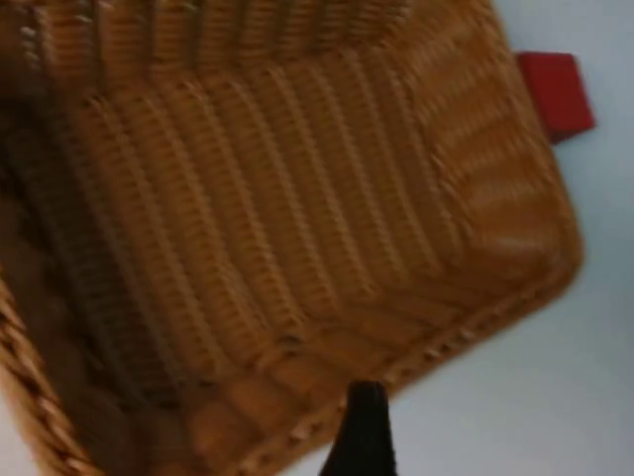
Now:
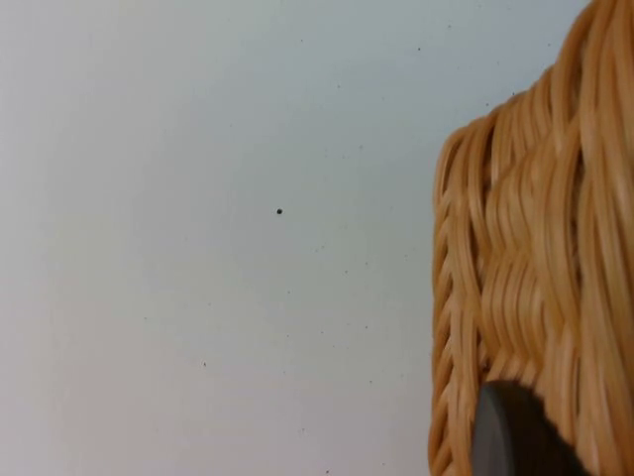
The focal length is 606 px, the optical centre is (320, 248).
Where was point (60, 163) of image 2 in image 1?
out of view
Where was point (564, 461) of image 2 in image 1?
on the gripper
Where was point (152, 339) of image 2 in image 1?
out of view
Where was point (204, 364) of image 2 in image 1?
out of view
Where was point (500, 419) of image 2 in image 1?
on the gripper
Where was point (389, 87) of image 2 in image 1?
out of view
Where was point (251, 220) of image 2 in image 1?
out of view
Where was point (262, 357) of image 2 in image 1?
out of view
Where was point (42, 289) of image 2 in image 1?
out of view
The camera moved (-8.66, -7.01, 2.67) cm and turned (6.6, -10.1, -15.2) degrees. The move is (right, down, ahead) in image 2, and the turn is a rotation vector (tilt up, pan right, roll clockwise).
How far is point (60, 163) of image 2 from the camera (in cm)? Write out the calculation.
In image 1: out of view, so can't triangulate
Depth by eye: about 23.7 cm
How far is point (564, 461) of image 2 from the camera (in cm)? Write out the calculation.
In image 1: it moves with the camera, so can't triangulate
Depth by eye: about 8.9 cm
